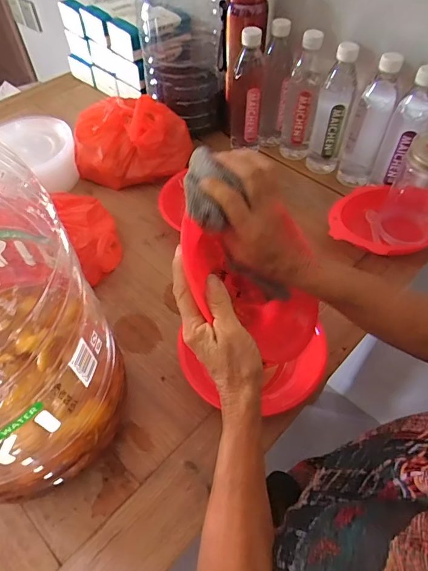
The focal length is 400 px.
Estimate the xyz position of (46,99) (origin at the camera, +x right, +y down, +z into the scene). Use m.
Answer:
(-0.400, -0.445, 0.951)

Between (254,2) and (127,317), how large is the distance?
548mm

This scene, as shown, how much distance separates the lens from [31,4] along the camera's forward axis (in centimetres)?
122.5

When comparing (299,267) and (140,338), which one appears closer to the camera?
(299,267)

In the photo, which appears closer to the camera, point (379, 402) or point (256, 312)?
point (256, 312)

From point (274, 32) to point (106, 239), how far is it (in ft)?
1.497

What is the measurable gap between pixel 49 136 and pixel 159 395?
0.532m

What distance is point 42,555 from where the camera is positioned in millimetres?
425

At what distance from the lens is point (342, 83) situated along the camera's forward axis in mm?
684

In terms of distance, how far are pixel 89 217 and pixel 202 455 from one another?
38.3 centimetres

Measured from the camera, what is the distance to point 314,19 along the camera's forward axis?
764 millimetres

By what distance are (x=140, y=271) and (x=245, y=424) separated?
367mm

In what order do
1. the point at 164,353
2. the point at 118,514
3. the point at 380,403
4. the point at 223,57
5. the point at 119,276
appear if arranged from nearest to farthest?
the point at 118,514 → the point at 164,353 → the point at 119,276 → the point at 223,57 → the point at 380,403

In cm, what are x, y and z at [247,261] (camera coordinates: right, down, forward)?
(3.3, -2.4, 39.5)

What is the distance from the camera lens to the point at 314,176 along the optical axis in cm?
77.9

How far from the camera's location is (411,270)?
64.7cm

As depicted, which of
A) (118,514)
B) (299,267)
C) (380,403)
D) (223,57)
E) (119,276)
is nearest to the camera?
(299,267)

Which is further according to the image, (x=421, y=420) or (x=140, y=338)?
(x=140, y=338)

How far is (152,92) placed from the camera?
0.792 meters

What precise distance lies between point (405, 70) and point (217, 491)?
0.639 m

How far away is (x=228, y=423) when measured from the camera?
0.331m

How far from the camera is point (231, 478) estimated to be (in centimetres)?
31.9

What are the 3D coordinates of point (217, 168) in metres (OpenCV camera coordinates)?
(0.003, -0.109, 0.370)
